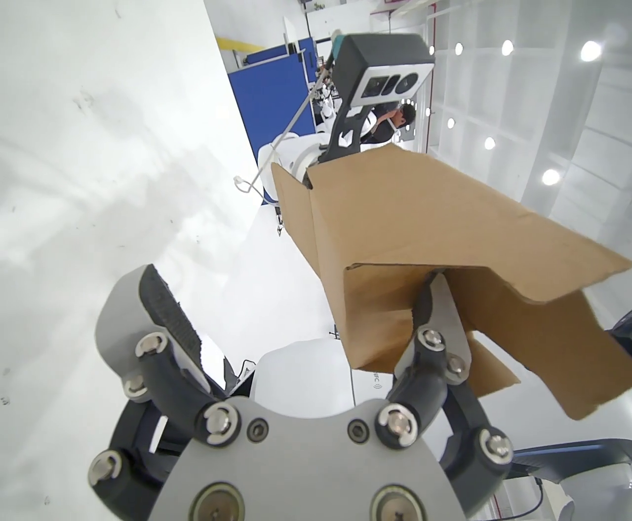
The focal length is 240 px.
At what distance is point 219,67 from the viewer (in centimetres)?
46.9

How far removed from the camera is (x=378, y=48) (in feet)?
0.474

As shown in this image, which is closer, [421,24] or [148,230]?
[148,230]

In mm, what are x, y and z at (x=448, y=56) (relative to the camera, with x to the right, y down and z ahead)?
(3119, -4653, 4881)

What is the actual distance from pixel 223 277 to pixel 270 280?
242.3 centimetres

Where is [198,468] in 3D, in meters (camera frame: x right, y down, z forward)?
(-0.025, 0.045, 0.050)

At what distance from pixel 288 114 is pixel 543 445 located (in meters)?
1.239

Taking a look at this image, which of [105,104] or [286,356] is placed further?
[286,356]

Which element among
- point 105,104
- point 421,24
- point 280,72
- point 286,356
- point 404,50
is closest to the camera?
point 404,50

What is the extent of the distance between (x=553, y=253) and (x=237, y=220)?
18.65 inches

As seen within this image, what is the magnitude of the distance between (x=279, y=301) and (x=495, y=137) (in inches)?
211.76

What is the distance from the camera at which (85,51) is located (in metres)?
0.196

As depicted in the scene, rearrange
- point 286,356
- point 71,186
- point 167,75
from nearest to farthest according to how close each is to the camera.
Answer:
point 71,186
point 167,75
point 286,356

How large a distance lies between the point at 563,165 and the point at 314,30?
586.3 cm

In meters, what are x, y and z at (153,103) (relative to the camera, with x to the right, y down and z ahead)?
(-0.195, -0.205, 0.283)

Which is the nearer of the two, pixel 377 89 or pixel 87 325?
pixel 377 89

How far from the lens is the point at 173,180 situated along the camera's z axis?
1.014ft

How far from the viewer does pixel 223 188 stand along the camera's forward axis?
0.441 meters

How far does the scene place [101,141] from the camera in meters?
0.213

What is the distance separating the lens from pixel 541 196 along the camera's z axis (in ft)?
13.184

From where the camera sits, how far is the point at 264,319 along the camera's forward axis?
2.510 metres

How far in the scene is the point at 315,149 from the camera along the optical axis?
25.8 centimetres

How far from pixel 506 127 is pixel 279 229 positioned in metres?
4.809
